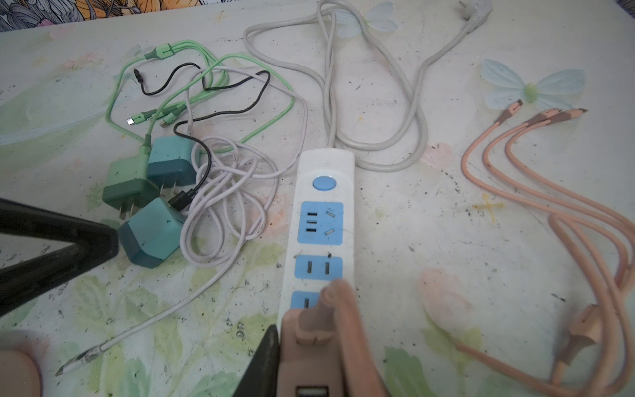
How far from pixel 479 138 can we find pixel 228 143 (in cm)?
26.9

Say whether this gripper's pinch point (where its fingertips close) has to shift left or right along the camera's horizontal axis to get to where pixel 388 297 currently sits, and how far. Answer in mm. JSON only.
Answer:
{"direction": "right", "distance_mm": 61}

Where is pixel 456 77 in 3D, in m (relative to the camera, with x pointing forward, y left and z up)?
(0.268, -0.175, 0.149)

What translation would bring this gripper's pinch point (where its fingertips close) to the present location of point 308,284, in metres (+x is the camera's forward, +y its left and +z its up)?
(0.060, 0.001, 0.002)

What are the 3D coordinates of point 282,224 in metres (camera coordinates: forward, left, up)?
(0.209, 0.027, -0.013)

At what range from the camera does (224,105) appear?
0.29 m

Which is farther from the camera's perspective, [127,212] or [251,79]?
[251,79]

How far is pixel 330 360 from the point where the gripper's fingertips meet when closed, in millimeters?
19

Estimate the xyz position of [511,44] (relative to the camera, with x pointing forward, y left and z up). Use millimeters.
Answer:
(284, -256, 198)

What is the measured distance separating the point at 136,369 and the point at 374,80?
0.36 metres

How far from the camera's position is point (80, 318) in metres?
0.19

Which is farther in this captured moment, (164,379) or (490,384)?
(164,379)

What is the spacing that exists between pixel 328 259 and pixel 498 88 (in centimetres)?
27.6

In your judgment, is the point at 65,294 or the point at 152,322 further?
the point at 65,294

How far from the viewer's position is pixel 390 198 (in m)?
0.21

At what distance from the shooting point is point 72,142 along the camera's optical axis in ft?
0.95

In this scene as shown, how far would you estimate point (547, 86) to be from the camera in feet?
0.81

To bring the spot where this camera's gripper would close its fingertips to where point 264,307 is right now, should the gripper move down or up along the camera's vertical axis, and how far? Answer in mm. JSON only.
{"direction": "down", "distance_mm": 23}

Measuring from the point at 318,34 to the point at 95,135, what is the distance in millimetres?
337

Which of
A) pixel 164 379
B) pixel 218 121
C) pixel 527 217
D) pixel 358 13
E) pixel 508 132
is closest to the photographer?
pixel 164 379

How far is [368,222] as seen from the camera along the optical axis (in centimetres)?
20.1

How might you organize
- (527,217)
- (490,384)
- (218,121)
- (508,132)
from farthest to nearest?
(218,121)
(508,132)
(527,217)
(490,384)

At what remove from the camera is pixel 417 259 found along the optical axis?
0.599 feet

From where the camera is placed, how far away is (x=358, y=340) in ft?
0.25

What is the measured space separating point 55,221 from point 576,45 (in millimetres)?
509

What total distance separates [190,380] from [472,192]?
0.897ft

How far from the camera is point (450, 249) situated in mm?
183
